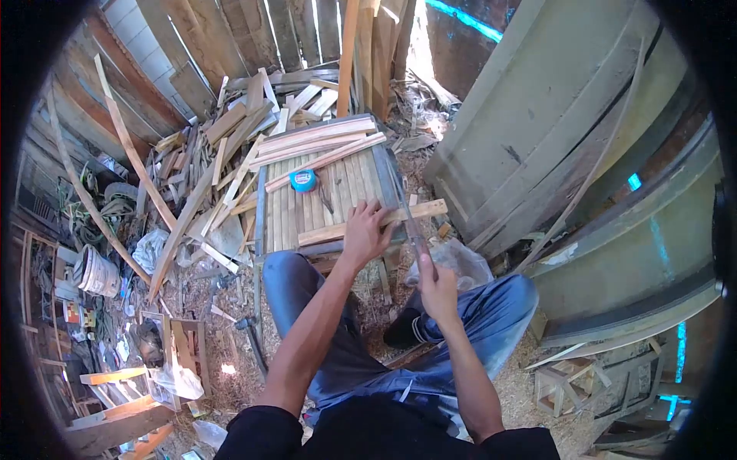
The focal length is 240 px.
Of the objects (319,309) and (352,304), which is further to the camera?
(352,304)

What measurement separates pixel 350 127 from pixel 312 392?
2.131 feet

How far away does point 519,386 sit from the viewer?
62.8 centimetres

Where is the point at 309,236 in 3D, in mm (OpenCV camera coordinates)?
(-129, -1, 480)

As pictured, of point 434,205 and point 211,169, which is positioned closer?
point 434,205

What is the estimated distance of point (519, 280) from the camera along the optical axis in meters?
0.437

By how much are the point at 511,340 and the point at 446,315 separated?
0.665 ft

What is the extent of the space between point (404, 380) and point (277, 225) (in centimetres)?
44.1

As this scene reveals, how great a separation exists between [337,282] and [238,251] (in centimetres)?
67.2

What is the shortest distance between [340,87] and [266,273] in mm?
658

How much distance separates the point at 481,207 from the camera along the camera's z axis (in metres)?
0.701

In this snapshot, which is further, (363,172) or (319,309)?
(363,172)

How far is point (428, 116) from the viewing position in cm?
112.7

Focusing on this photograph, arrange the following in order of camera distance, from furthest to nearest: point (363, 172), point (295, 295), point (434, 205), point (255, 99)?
point (255, 99), point (363, 172), point (434, 205), point (295, 295)

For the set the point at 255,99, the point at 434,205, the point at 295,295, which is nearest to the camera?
the point at 295,295

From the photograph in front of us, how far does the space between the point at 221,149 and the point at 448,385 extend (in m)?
1.101

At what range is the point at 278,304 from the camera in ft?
1.263

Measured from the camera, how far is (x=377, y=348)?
0.742 m

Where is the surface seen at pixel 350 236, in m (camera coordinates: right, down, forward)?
(-0.042, -0.002, 0.453)

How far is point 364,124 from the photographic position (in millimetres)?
589

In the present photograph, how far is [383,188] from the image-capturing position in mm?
530

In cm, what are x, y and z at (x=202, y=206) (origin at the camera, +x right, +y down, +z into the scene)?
(-82.2, -15.0, 91.9)

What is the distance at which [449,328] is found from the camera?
34.7 cm
